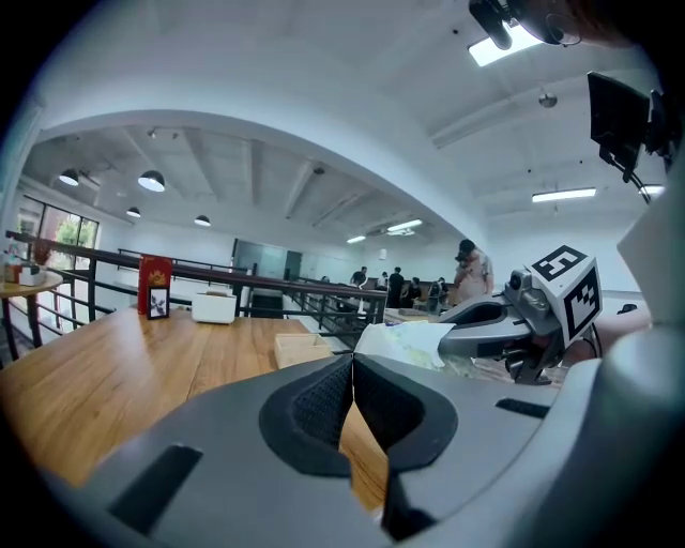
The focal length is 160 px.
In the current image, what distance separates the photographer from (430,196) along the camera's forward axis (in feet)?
6.41

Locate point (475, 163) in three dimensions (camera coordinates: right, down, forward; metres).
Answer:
(2.388, -2.072, 2.195)

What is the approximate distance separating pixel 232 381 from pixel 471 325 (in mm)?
522

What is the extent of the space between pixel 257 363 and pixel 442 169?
3274mm

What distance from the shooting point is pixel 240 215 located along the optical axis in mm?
5151

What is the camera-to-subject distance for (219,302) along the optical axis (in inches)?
25.62

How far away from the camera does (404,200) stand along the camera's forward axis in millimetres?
1867

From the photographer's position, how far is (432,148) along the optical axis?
2067 millimetres

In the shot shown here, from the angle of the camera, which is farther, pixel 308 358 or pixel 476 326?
pixel 308 358

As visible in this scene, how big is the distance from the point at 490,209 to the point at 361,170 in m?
3.95

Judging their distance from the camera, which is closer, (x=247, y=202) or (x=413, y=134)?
(x=413, y=134)

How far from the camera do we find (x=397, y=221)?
4.75 metres

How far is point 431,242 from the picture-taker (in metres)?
4.79

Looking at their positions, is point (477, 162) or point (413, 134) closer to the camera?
point (413, 134)

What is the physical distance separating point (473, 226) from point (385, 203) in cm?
234.9

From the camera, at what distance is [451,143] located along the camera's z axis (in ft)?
6.55

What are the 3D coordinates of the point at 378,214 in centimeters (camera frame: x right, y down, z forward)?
(99.3, -191.3, 497.4)

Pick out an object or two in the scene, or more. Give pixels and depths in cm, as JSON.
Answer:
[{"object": "holder", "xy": [304, 349], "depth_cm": 46.1}, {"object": "pack", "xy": [411, 340], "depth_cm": 15.0}]
